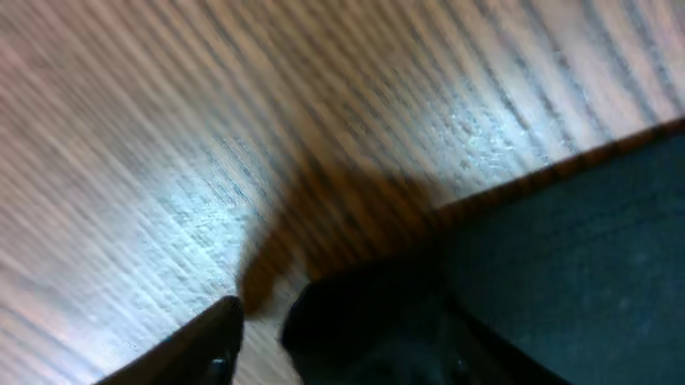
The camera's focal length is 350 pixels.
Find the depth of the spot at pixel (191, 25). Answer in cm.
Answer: 7.5
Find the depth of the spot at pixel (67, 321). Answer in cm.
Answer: 10.5
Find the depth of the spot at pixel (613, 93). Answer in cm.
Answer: 7.5
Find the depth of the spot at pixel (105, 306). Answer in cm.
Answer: 10.2
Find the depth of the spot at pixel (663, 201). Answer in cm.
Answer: 8.0
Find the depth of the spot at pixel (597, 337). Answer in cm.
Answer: 9.3
